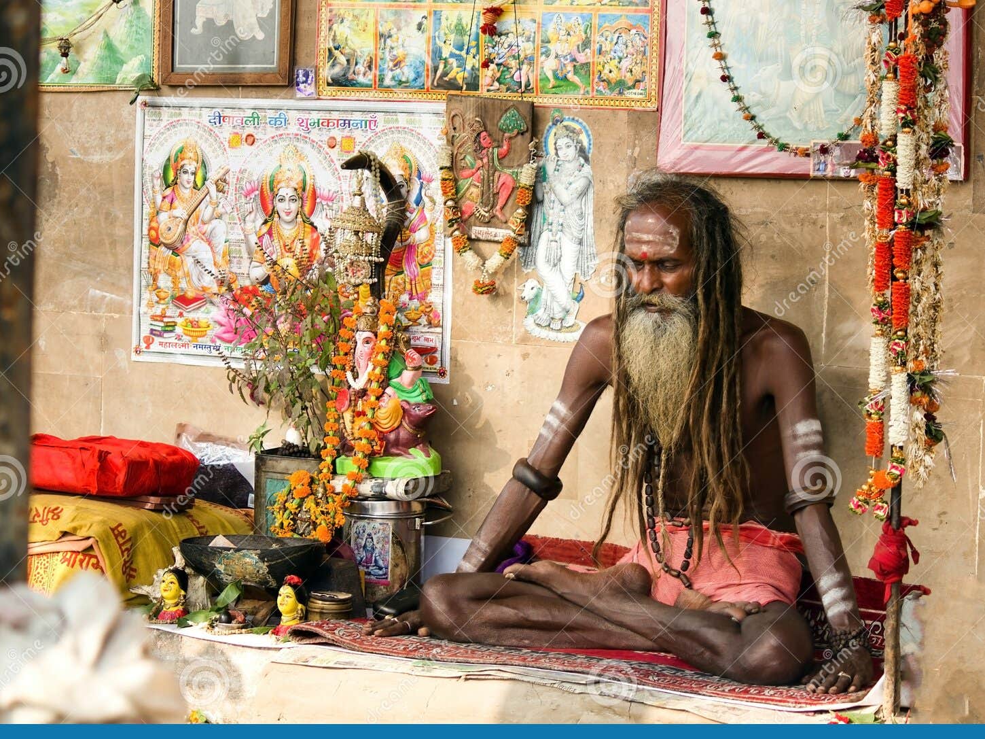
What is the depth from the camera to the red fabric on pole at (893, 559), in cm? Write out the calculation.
Edges: (915, 519), (885, 600)
Real size parallel to the image plane: about 27.9 cm
Size in pixels = sqrt((915 - 885)^2 + (600 - 519)^2) = 86 px
Focal length: about 1200 px
Distance from the camera = focal length * real size / size in pixels = 1200 * 27.9 / 86 = 389.3 cm
